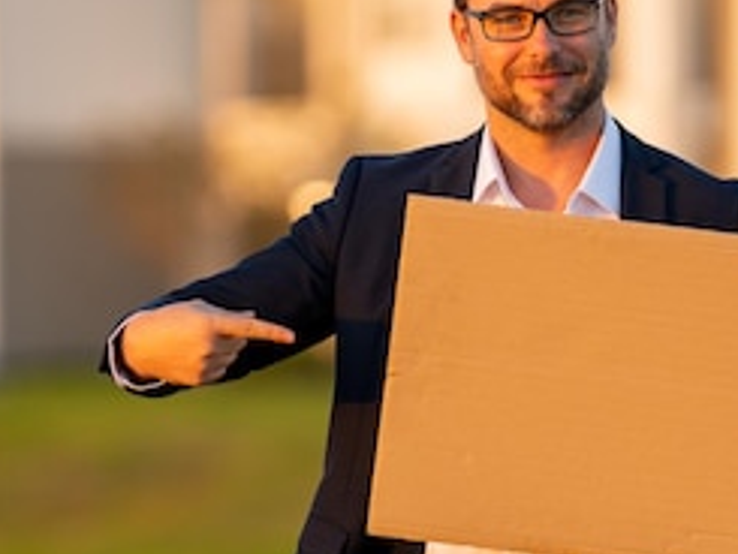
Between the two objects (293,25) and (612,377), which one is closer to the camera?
(612,377)

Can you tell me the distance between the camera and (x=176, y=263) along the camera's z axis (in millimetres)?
45813

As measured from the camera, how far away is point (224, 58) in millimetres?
48804

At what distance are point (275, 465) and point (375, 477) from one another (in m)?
20.6

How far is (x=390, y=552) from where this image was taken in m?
5.91

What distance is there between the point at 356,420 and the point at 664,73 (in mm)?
37823

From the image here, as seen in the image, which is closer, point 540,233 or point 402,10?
point 540,233

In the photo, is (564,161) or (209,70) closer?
(564,161)

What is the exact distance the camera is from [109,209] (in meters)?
45.5

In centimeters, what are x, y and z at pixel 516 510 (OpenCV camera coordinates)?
(21, 34, 566)

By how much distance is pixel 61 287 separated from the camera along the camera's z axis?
4765 centimetres

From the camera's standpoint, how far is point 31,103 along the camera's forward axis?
1872 inches

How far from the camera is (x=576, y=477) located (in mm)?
5688

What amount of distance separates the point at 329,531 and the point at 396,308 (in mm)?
417

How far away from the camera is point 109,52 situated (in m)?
48.2

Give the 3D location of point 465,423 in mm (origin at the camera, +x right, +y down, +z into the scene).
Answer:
(140, 213, 5711)

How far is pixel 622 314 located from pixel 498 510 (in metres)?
0.34

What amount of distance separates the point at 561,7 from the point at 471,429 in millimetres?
629

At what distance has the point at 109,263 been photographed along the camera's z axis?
48006mm

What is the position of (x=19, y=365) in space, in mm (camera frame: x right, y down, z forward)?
(-4161, 1060, 46931)

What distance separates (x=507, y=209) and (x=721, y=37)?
3853cm
